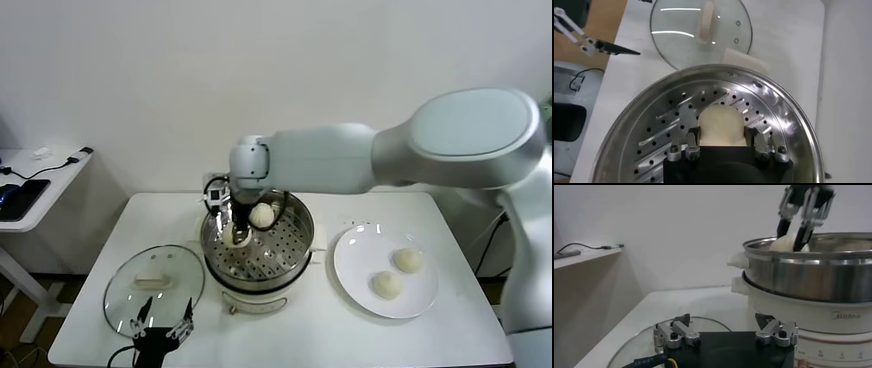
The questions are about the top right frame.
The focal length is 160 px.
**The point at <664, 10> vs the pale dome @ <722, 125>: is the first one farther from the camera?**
Yep

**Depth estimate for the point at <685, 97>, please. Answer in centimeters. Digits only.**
27.0

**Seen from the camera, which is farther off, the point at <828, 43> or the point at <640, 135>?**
point at <828, 43>

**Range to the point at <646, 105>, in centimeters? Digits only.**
25.8

